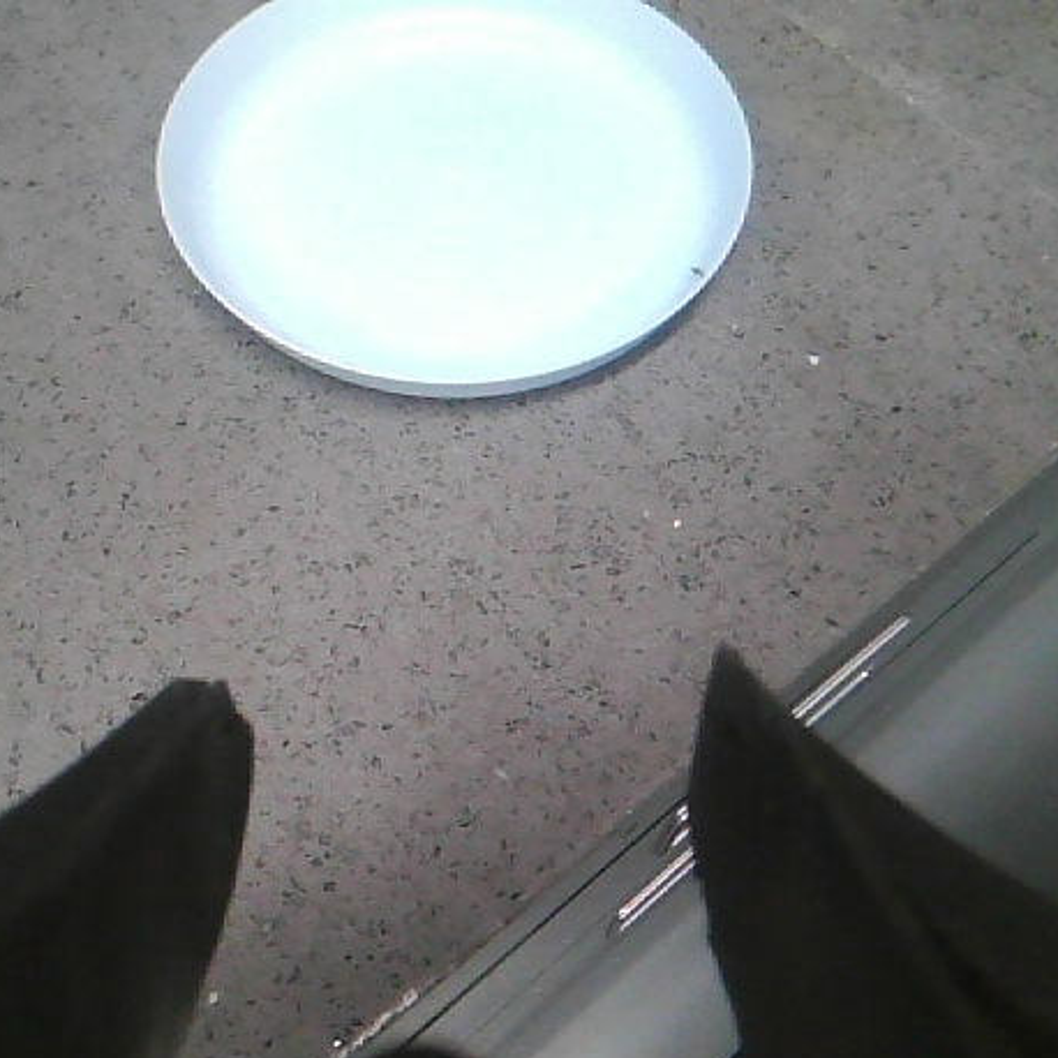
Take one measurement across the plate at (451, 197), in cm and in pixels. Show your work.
True size ~ 18.0 cm
Edge pixels: (160, 198), (747, 198)
Apparent size = 747 - 160 = 587 px
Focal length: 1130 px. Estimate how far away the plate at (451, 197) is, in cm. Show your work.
Distance = focal length * true size / apparent size = 1130 * 18.0 / 587 = 34.7 cm
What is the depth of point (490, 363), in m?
0.333
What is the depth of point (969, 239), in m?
0.363
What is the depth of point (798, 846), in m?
0.095
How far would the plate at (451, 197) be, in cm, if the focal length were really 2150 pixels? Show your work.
Distance = focal length * true size / apparent size = 2150 * 18.0 / 587 = 65.9 cm
